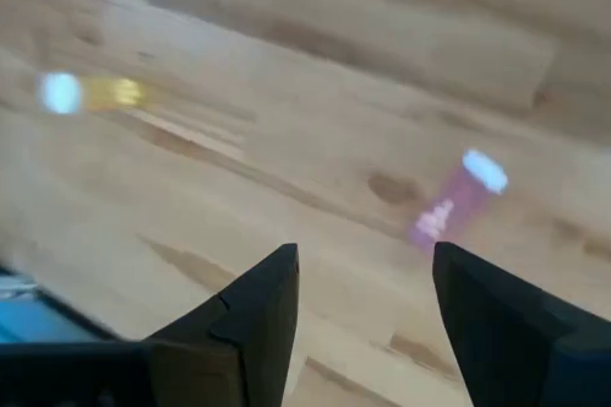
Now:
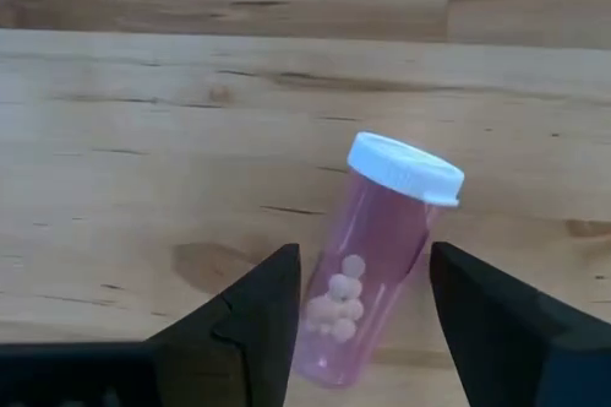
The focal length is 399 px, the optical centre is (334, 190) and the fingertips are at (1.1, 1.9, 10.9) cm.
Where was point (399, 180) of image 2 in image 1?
[480, 176]
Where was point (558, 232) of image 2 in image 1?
[548, 222]
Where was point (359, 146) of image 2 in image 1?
[468, 155]
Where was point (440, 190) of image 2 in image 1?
[494, 186]
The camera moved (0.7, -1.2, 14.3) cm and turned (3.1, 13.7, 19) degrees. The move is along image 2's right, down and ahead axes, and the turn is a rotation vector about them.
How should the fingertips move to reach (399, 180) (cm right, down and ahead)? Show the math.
In image 1: (480, 176)
Lens distortion: small
Corrected for the turn = (480, 176) rotated by (-3.1, -13.7, -19) degrees = (372, 169)
Parallax in x = 372 - 399 = -27 px
Pixels from centre = 372 - 334 = 38 px
Depth = (focal length * move right - pixels from centre * move ahead) / parallax = (399 * 0.7 - 38 * 14.3) / (-27) = (279.3 - 543.4) / (-27) = -264.1 / (-27) = 9.8 cm
Right of the camera = (x - centre x) * depth / focal length = (399 - 334) * 9.8 / 399 = 1.6 cm
Down from the camera = (y - centre y) * depth / focal length = (180 - 190) * 9.8 / 399 = -0.2 cm
From the fingertips = (right, down, depth) - fingertips = (1.6, -0.2, 9.8) - (1.1, 1.9, 10.9) = (0.5, -2.1, -1.1) cm
Between the fingers? no
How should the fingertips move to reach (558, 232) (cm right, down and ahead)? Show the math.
In image 1: (548, 222)
Lens distortion: small
Corrected for the turn = (548, 222) rotated by (-3.1, -13.7, -19) degrees = (441, 189)
Parallax in x = 441 - 558 = -117 px
Pixels from centre = 441 - 334 = 107 px
Depth = (focal length * move right - pixels from centre * move ahead) / parallax = (399 * 0.7 - 107 * 14.3) / (-117) = (279.3 - 1530.1) / (-117) = -1250.8 / (-117) = 10.7 cm
Right of the camera = (x - centre x) * depth / focal length = (558 - 334) * 10.7 / 399 = 6.0 cm
Down from the camera = (y - centre y) * depth / focal length = (232 - 190) * 10.7 / 399 = 1.1 cm
From the fingertips = (right, down, depth) - fingertips = (6.0, 1.1, 10.7) - (1.1, 1.9, 10.9) = (4.9, -0.8, -0.2) cm
Between the fingers? no
